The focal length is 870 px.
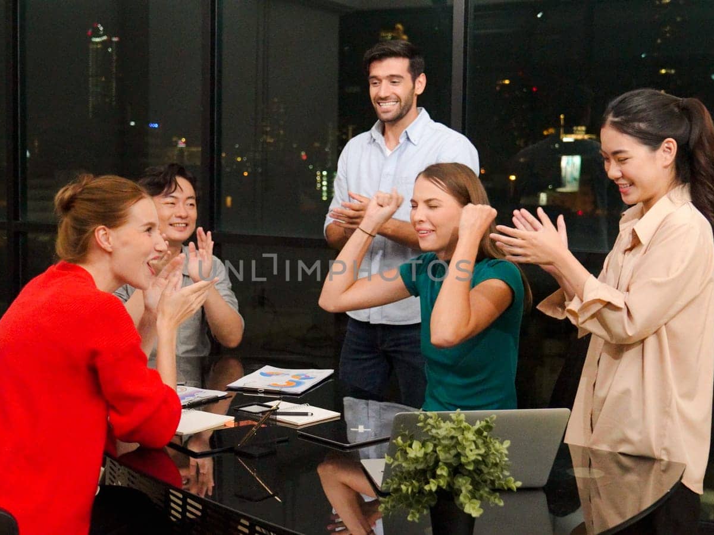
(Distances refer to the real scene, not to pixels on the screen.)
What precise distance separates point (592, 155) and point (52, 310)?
2.43 meters

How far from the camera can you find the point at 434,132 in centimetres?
330

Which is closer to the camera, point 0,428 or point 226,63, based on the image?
point 0,428

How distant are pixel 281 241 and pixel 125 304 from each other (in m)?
1.50

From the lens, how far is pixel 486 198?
267 cm

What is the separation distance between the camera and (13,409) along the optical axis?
183 cm

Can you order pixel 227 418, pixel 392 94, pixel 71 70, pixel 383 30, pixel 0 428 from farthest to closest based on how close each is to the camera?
pixel 71 70 > pixel 383 30 > pixel 392 94 > pixel 227 418 > pixel 0 428

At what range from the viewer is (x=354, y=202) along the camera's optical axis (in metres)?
3.23

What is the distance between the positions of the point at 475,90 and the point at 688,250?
192 centimetres

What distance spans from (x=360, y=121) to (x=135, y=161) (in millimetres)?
1436

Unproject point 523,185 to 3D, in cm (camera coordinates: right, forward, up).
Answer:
(71, 371, 35)

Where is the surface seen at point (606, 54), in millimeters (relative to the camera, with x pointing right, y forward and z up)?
(998, 3505, 855)

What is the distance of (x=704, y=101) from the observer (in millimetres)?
3370

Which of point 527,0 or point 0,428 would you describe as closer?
point 0,428

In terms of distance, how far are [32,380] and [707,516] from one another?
275 centimetres

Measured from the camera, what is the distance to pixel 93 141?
4.89 m

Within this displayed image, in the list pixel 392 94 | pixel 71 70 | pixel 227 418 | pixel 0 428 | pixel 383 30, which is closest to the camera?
pixel 0 428

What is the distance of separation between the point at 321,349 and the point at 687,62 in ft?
6.97

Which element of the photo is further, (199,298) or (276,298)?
(276,298)

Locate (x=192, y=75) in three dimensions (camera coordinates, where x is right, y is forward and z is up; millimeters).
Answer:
(-858, 4502, 1001)

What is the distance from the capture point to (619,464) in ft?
6.38

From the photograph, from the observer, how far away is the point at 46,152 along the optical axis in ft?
16.6

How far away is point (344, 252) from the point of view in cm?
297
